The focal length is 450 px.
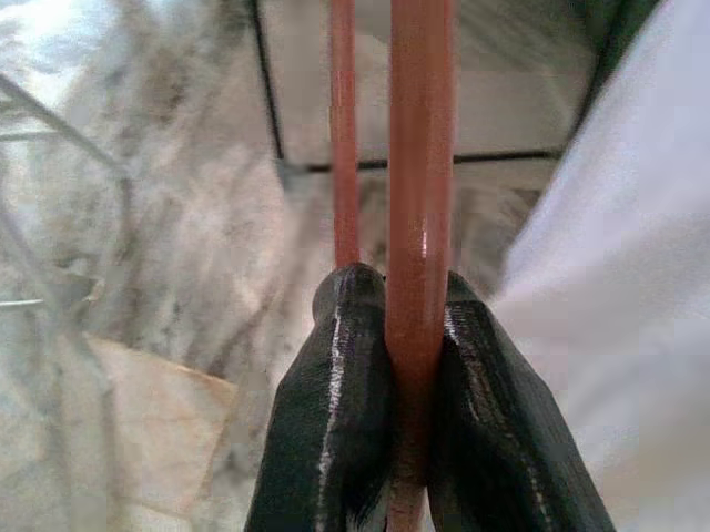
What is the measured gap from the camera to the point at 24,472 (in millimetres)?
693

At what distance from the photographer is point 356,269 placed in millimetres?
86

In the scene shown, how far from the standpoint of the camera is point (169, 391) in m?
0.74

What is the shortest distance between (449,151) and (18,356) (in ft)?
3.04

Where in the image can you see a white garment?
(621, 278)

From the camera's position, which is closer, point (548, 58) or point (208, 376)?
point (208, 376)

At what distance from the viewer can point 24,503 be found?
67.8 cm

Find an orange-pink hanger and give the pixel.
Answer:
[421, 166]

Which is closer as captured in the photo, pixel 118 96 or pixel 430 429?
pixel 430 429

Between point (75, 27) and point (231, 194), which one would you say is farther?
point (75, 27)

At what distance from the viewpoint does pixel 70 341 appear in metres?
0.78

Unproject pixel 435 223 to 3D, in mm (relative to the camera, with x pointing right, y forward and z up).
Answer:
(11, 63, 5)

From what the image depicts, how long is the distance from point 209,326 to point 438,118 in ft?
2.54

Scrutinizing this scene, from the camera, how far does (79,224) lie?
2.806ft

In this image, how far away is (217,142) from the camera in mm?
920

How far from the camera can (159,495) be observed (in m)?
0.68

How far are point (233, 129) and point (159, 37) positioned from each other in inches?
13.04

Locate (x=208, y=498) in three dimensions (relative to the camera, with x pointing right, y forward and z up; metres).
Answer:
(-0.222, 0.679, -0.357)

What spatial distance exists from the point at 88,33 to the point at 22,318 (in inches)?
26.70
